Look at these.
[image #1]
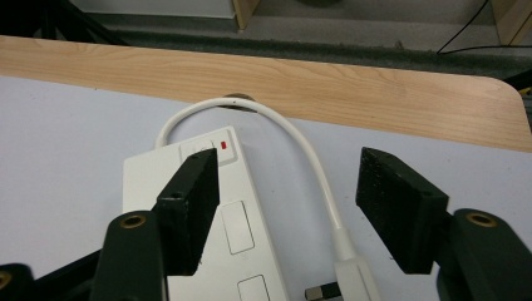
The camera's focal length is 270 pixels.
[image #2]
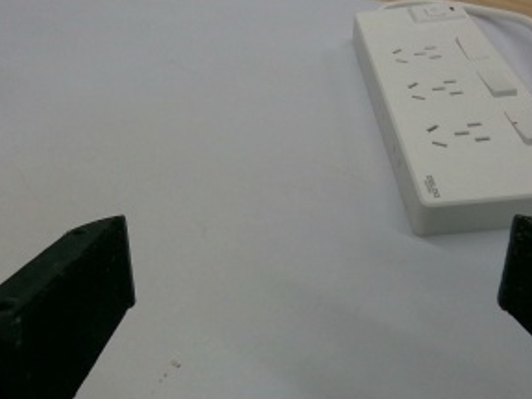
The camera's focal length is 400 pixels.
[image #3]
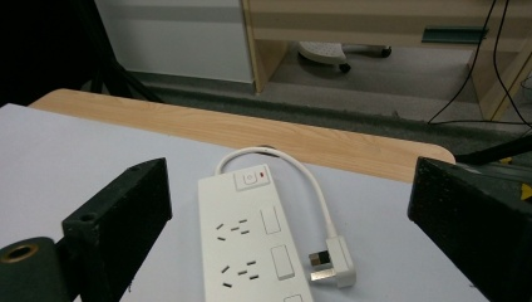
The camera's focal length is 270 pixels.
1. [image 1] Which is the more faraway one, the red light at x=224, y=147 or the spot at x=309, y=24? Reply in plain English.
Between the red light at x=224, y=147 and the spot at x=309, y=24, the more distant from the lens is the spot at x=309, y=24.
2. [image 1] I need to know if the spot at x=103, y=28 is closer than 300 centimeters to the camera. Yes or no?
yes
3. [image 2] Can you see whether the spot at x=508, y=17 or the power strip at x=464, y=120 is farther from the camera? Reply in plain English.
Between the spot at x=508, y=17 and the power strip at x=464, y=120, the greater distance from the camera belongs to the spot at x=508, y=17.
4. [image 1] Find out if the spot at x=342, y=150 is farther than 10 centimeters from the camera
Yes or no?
yes
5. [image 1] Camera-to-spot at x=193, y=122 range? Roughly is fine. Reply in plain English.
The distance between the camera and the spot at x=193, y=122 comes out to 24 centimeters.
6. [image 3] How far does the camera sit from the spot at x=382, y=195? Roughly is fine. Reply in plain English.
The scene depth at the spot at x=382, y=195 is 31 centimeters.
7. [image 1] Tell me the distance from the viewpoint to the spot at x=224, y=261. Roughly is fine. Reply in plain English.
The image puts the spot at x=224, y=261 at a depth of 15 centimeters.
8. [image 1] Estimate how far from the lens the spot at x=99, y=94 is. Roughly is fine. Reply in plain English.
The spot at x=99, y=94 has a depth from the camera of 28 centimeters.
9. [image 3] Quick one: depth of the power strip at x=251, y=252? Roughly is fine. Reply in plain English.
Looking through the camera, the power strip at x=251, y=252 is about 25 centimeters away.
